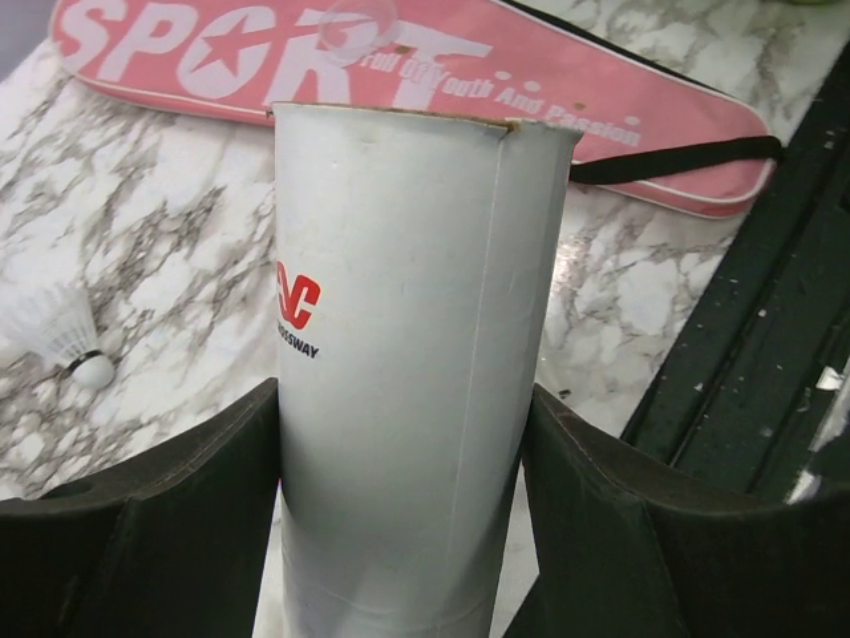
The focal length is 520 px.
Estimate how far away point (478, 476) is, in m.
0.111
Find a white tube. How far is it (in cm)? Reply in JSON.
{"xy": [420, 219], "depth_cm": 8.9}
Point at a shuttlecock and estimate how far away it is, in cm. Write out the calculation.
Position in the image: (48, 319)
Edges: (44, 359), (85, 294)
Apparent size = √((85 − 44)² + (359 − 294)²) = 77 px
Actual size ≈ 6.2 cm
Depth = focal length × actual size / apparent size = 520 × 6.2 / 77 = 41.9 cm
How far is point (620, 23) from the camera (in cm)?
44.0
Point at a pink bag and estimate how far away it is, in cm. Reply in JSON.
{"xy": [671, 142], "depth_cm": 35.6}
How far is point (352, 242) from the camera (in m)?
0.093
